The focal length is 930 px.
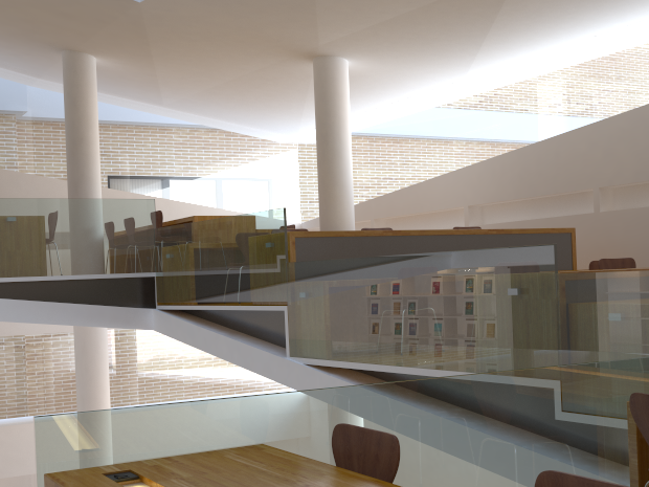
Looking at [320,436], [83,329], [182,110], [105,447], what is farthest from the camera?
[182,110]

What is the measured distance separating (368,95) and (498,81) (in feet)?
6.90

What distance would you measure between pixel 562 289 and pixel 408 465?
2.02 meters

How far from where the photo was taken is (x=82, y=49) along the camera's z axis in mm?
11923

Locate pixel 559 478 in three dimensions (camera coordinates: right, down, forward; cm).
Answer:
(55, 55, 217)

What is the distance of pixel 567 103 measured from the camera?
1045 centimetres

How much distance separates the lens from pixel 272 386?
15.5 meters

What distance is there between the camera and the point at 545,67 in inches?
423

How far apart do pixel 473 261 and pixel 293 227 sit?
5863 mm

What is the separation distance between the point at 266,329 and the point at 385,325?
205cm

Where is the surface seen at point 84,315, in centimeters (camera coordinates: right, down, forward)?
(-241, 73, 929)

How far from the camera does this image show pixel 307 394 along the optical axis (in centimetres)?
336

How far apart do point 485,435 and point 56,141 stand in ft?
37.7

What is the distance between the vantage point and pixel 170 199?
14519 millimetres

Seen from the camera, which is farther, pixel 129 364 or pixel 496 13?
pixel 129 364

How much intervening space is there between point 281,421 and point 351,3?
261 inches

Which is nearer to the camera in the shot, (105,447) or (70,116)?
(105,447)

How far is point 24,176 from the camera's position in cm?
1343

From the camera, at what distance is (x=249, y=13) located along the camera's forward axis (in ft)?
32.1

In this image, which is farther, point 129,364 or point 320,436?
point 129,364

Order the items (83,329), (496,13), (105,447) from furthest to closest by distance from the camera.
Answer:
(83,329)
(496,13)
(105,447)

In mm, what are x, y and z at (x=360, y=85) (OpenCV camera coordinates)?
(478, -2091, 12402)

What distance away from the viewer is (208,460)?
2.97m
